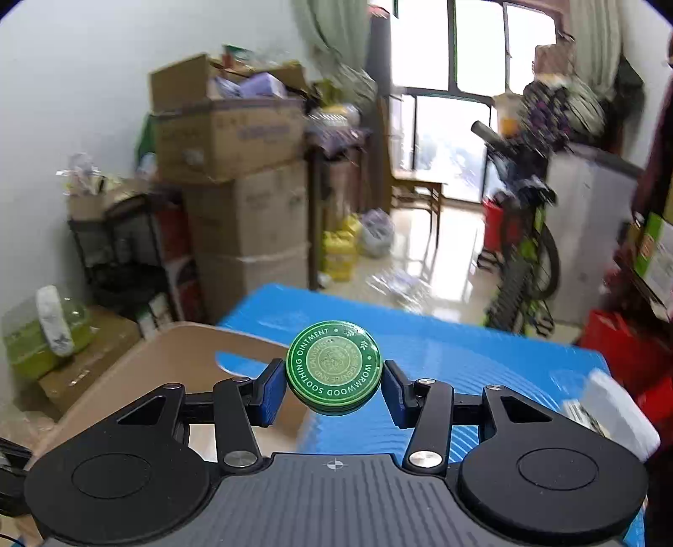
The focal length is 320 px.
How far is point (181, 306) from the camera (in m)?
1.10
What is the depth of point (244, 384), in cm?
9.6
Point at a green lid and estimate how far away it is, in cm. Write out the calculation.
Position in the image: (332, 363)
Edges: (286, 367), (382, 367)
Apparent size = 382 - 286 = 96 px
Actual size: about 3.8 cm
Depth = focal length * actual size / apparent size = 320 * 3.8 / 96 = 12.7 cm
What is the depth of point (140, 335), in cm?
87.5
